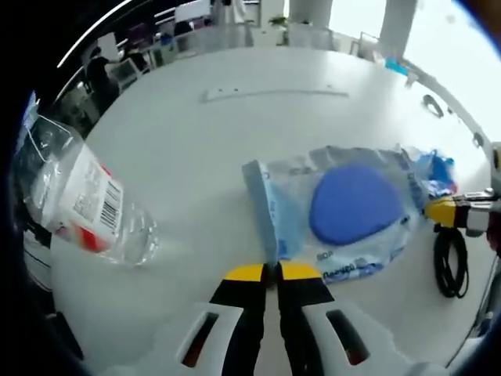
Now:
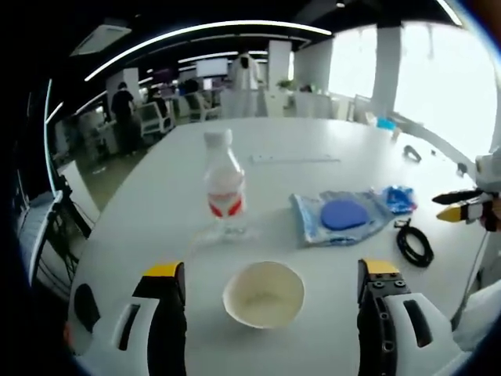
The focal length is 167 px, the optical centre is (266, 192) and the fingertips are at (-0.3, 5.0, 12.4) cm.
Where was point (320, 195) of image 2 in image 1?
[313, 156]
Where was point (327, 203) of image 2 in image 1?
[326, 174]
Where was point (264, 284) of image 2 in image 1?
out of view
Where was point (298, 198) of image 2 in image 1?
[263, 171]
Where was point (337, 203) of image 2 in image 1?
[345, 174]
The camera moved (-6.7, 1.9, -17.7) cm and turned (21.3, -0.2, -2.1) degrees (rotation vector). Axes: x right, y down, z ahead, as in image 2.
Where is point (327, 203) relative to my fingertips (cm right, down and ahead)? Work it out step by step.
Match in image 1: (326, 174)
Lens distortion: small
Without the rotation = (326, 174) rotated by (-21.3, 0.2, 2.1) degrees = (328, 240)
Parallax in y = 240 - 203 = 37 px
Pixels from centre = 240 - 192 = 48 px
Depth = (focal length * move down - pixels from centre * move ahead) / parallax = (167 * 1.9 - 48 * (-17.7)) / 37 = (317.3 - (-849.6)) / 37 = 1166.9 / 37 = 31.5 cm
Right of the camera ≈ 12.2 cm
Down from the camera ≈ 2.2 cm
Offset = (right, down, depth) - fingertips = (12.2, 2.2, 31.5) - (-0.3, 5.0, 12.4) = (12.5, -2.8, 19.1) cm
Between the fingers? no
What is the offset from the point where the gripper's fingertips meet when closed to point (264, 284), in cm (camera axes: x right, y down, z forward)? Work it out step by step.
Match in image 1: out of view, so can't triangulate
Estimated depth ≈ 16.6 cm
Right of the camera ≈ -0.1 cm
Down from the camera ≈ 10.3 cm
Offset = (right, down, depth) - fingertips = (-0.1, 10.3, 16.6) - (-0.3, 5.0, 12.4) = (0.2, 5.3, 4.2) cm
Between the fingers? no
